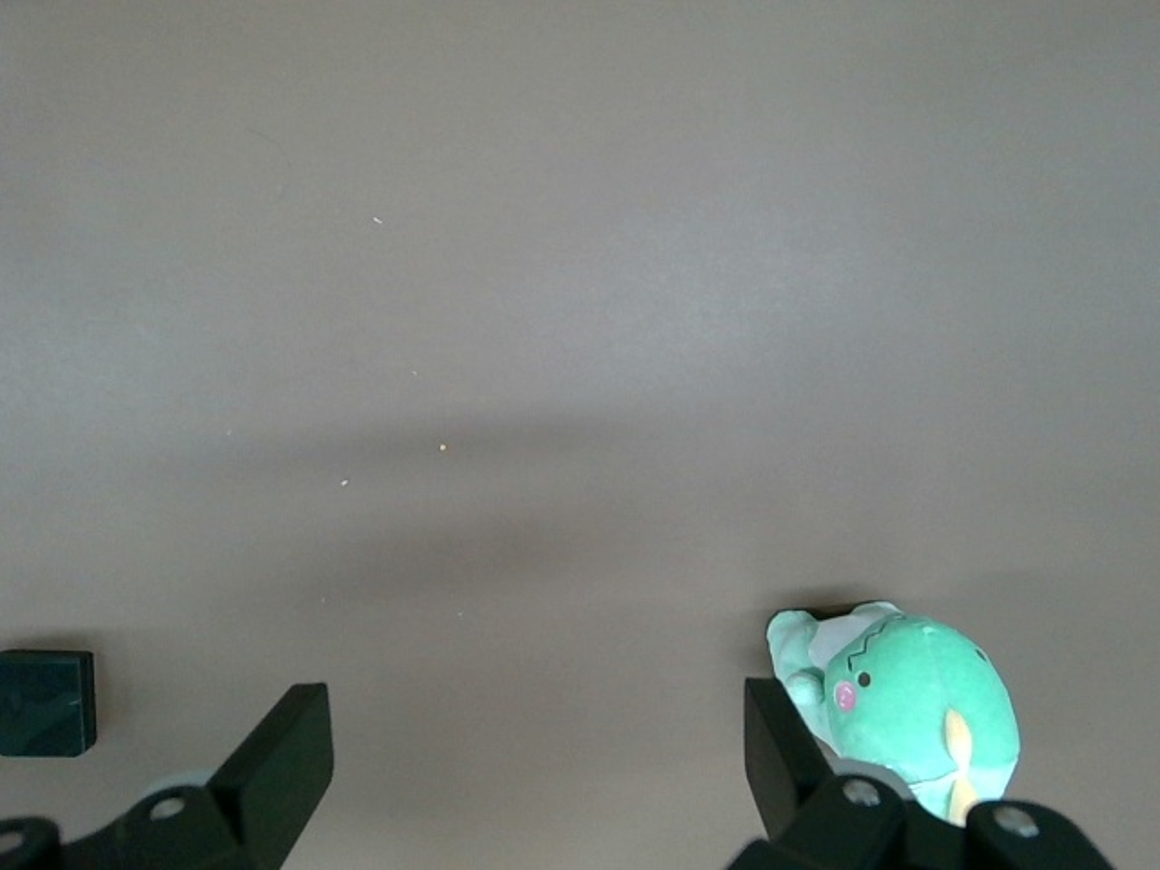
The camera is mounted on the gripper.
longest side of the plush near 899,693 = 19 cm.
the plush near 899,693 grasp width = 9 cm.
the plush near 899,693 observed depth = 39 cm.
